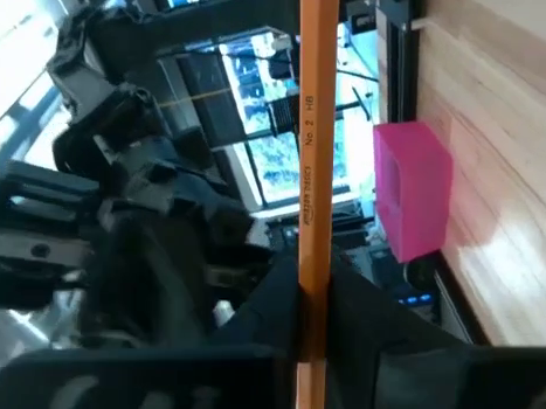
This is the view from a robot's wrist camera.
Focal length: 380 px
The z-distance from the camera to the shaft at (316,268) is 8.3 centimetres.
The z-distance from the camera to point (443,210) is 51.0 centimetres.
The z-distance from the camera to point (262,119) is 402.8 centimetres.
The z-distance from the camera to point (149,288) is 15.0 centimetres.
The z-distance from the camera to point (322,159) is 7.7 centimetres.
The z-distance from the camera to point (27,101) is 291.3 centimetres.
